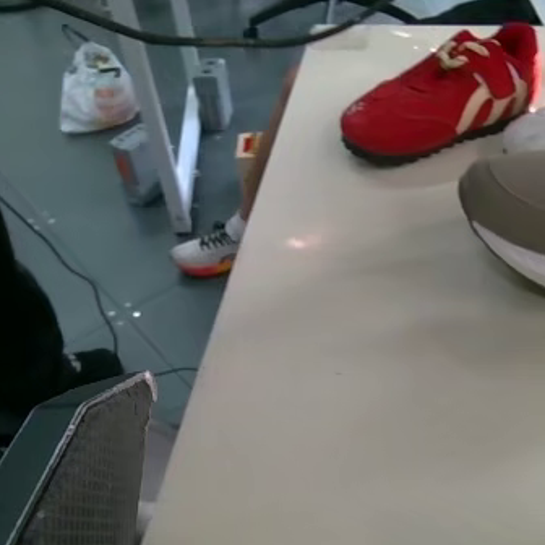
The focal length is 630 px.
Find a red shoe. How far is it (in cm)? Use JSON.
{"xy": [474, 86], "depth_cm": 45.1}
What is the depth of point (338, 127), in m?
0.51
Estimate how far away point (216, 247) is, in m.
1.38
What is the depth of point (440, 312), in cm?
37.2
